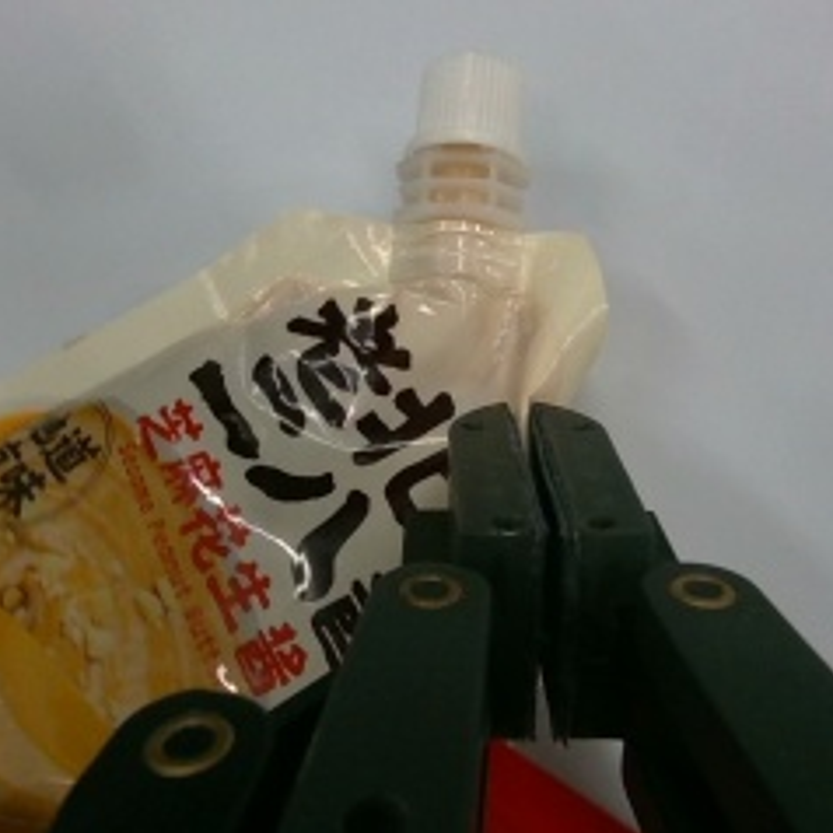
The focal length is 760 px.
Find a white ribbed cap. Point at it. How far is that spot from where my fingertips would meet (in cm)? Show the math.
Where the fingertips would meet: pixel (513, 463), depth ≈ 11.2 cm
White ribbed cap: pixel (474, 82), depth ≈ 9.6 cm
Ahead = object depth - fingertip depth = 9.6 - 11.2 = -1.6 cm
Right of the fingertips ≈ -0.6 cm
Down from the fingertips ≈ -4.9 cm
Straight-line distance = √(ahead² + right² + down²) = √((-1.6)² + (-0.6)² + (-4.9)²) = 5.2 cm
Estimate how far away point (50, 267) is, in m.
0.147
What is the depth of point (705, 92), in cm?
15.5
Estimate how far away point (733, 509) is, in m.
0.120
